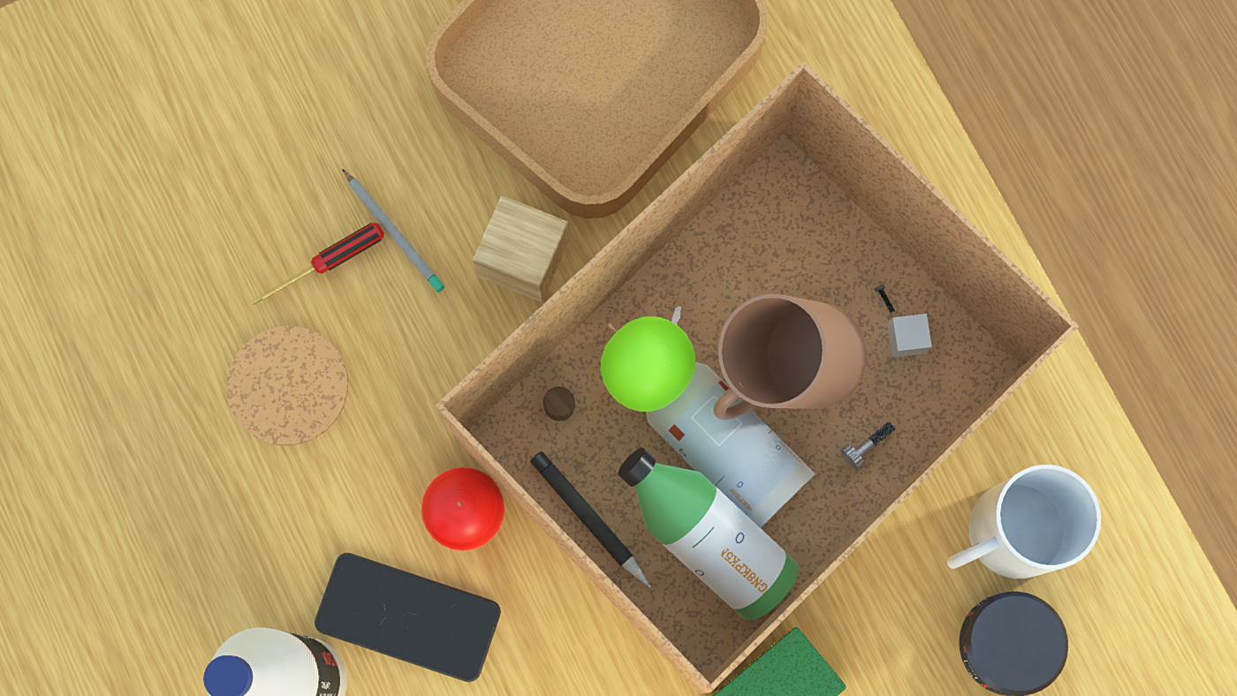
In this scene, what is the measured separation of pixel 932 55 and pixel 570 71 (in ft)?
2.788

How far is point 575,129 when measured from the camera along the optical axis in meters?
1.585

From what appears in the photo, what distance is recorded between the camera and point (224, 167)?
1.579 metres

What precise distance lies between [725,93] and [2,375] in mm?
675

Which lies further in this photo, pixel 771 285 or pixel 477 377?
pixel 771 285

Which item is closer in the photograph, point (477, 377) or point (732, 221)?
point (477, 377)

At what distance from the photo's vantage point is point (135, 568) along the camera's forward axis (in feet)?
4.956

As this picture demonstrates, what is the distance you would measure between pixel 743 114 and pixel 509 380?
12.77 inches

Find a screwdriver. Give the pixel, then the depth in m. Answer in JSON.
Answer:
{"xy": [337, 254], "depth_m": 1.548}

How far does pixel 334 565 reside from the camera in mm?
1505

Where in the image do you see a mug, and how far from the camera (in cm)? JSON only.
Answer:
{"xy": [788, 355], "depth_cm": 148.6}

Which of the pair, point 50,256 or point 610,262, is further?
point 50,256

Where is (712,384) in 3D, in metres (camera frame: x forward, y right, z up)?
(1.478, 0.078, -0.030)

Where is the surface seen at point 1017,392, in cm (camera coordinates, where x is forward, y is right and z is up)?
(154.4, 34.5, -3.9)

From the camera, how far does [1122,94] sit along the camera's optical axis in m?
2.296

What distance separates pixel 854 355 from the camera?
56.36 inches

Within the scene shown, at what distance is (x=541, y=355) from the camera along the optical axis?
1521mm

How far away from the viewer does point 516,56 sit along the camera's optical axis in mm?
1598

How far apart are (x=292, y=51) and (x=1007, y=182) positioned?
40.81 inches
